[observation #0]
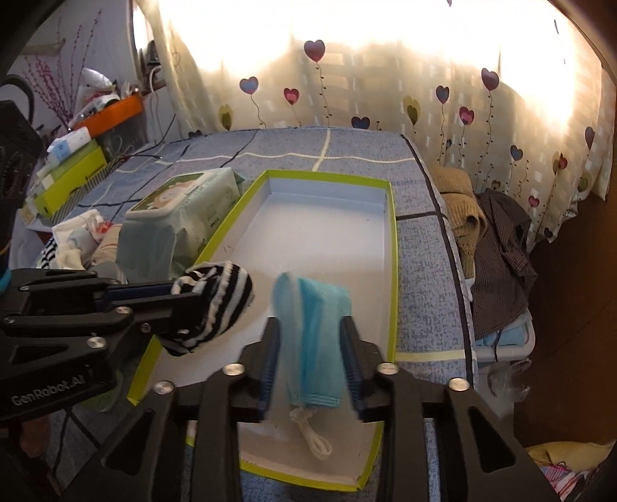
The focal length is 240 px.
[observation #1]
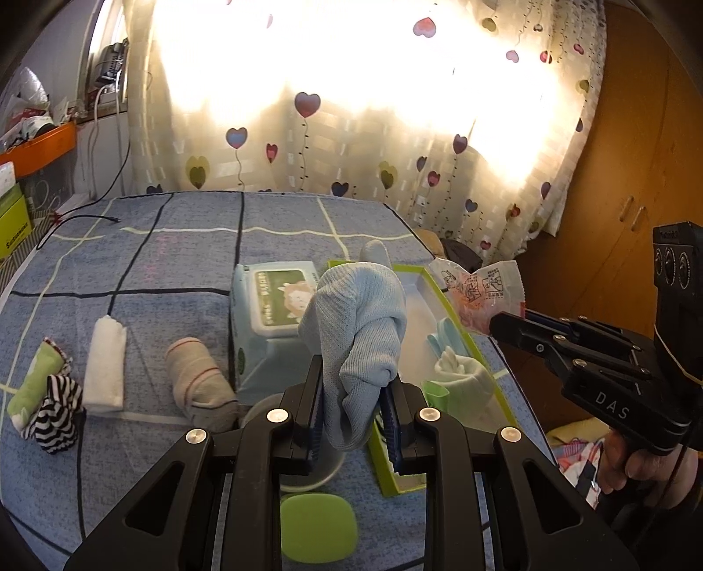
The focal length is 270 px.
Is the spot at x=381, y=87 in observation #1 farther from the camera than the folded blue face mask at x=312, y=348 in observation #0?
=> yes
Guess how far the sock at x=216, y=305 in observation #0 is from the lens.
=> roughly 4.7 inches
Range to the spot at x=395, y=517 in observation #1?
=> roughly 6.5 inches
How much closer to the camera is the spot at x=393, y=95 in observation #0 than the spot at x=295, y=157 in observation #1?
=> 5.8 inches
